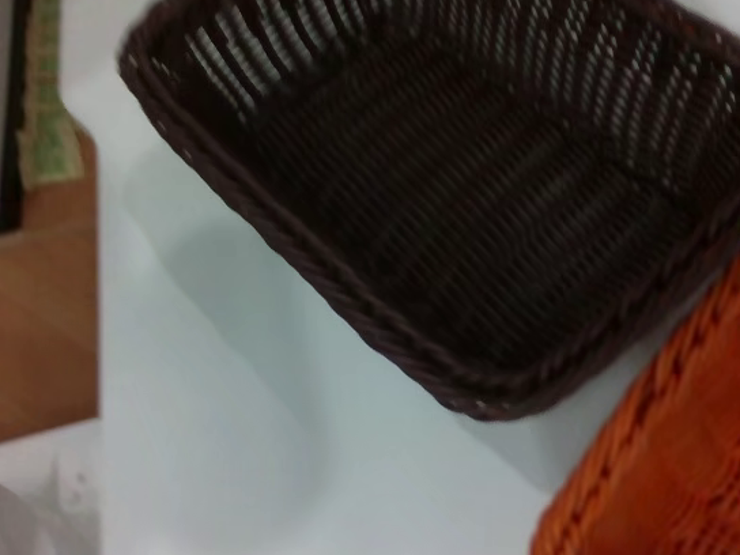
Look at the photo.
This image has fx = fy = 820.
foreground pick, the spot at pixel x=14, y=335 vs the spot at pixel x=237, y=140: spot at pixel x=237, y=140
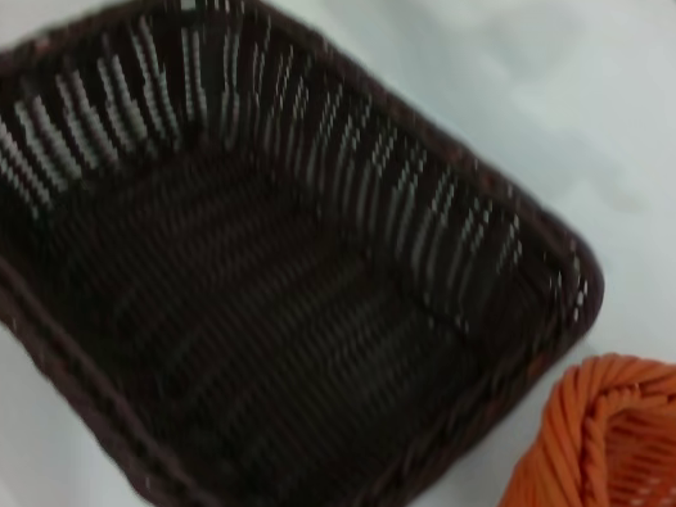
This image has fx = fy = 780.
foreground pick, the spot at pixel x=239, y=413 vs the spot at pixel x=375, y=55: spot at pixel x=239, y=413
